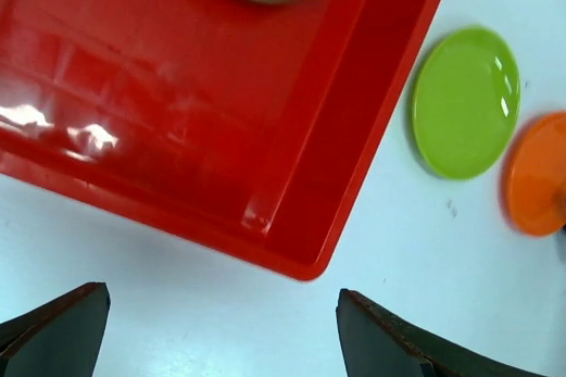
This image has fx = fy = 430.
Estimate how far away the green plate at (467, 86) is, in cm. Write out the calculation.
True size: about 14.8 cm
Edge pixels: (466, 29), (466, 178)
Size in the image = 178 - 29 = 149 px
Depth = focal length * true size / size in the image = 430 * 14.8 / 149 = 42.7 cm
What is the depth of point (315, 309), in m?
0.435
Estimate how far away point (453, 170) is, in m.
0.452
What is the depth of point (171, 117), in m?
0.333
